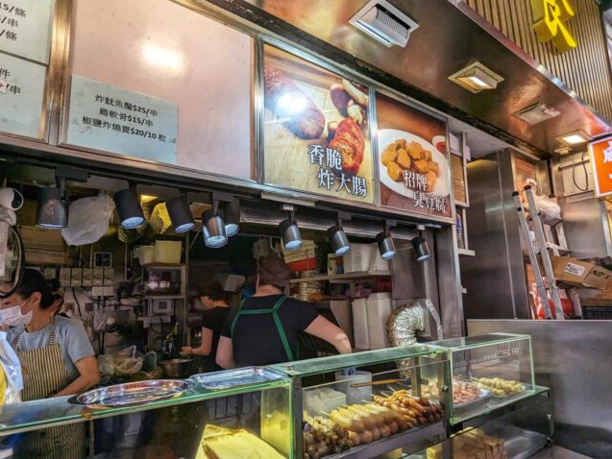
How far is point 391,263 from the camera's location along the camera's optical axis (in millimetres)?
3130

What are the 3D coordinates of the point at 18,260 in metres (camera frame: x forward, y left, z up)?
(1.65, 1.40, -0.16)

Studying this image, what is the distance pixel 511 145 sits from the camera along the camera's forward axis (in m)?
3.82

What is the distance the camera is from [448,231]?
9.94ft

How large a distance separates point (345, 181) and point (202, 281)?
10.7 feet

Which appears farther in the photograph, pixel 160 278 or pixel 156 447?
pixel 160 278

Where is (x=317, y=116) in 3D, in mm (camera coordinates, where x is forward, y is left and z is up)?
(2256, -75, 725)

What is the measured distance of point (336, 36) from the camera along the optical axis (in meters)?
2.19

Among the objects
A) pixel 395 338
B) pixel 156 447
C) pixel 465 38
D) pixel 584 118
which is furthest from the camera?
pixel 584 118

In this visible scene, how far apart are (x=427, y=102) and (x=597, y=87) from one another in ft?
7.64

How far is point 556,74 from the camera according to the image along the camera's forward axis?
314 centimetres

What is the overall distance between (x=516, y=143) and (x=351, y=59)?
7.99 ft

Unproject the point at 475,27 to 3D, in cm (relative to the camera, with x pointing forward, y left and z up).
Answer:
(213, -102, 121)

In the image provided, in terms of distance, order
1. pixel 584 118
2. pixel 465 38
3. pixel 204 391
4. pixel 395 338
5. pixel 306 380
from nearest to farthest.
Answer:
pixel 204 391 → pixel 306 380 → pixel 465 38 → pixel 395 338 → pixel 584 118

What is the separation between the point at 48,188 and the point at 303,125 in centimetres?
137

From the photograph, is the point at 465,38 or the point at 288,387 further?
the point at 465,38

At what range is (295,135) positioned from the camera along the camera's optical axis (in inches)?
83.3

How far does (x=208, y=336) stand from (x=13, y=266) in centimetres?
197

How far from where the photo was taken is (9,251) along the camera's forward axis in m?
1.56

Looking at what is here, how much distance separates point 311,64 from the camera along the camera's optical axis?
2297mm

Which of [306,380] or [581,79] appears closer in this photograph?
[306,380]

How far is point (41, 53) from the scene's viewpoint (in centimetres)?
140

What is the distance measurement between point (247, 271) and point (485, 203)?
3092 mm
